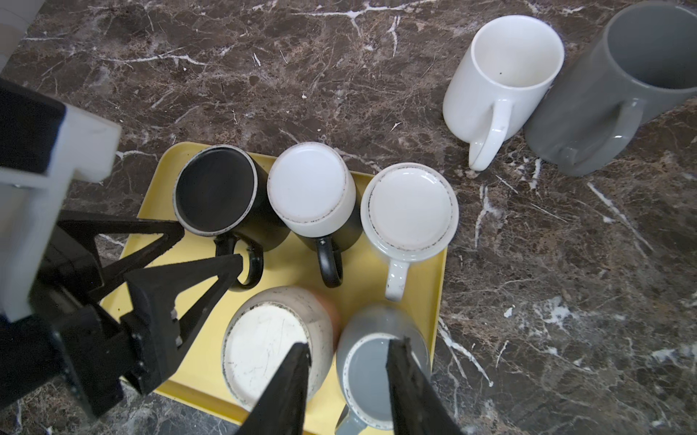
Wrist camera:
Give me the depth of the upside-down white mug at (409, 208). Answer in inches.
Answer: 8.0 in
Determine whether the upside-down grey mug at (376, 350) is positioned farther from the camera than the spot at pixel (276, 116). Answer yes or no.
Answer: No
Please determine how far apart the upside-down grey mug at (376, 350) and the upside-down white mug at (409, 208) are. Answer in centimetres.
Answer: 10.3 cm
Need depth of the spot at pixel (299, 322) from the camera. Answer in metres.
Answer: 0.179 m
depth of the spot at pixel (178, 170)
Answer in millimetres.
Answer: 335 mm
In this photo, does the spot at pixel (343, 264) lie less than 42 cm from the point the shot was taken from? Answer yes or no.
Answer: Yes
